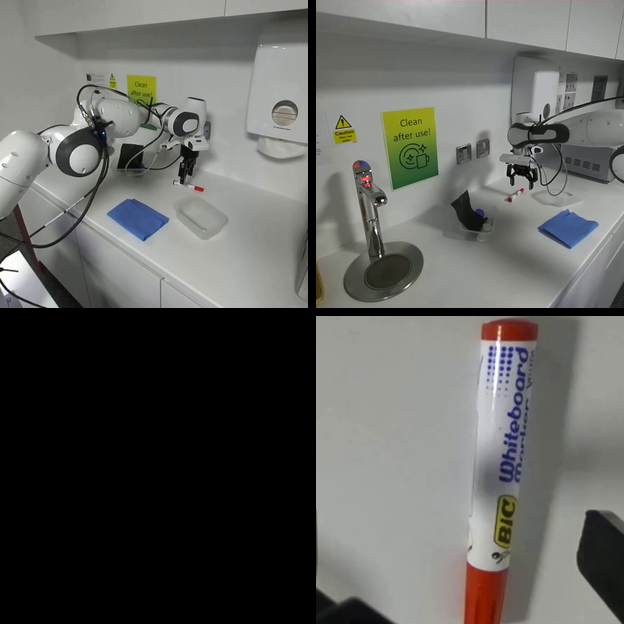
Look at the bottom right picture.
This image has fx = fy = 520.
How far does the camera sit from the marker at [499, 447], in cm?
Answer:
In camera coordinates, the marker at [499, 447] has a depth of 20.5 centimeters.
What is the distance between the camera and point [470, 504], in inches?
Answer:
Point [470, 504] lies at roughly 9.1 inches from the camera.
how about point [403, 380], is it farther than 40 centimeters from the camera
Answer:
no
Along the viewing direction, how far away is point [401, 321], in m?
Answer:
The range from the camera to point [401, 321] is 0.203 meters.
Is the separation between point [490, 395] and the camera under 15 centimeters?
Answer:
no
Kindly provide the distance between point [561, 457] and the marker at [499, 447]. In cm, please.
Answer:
Straight-line distance, point [561, 457] to the marker at [499, 447]: 3.5 centimeters.
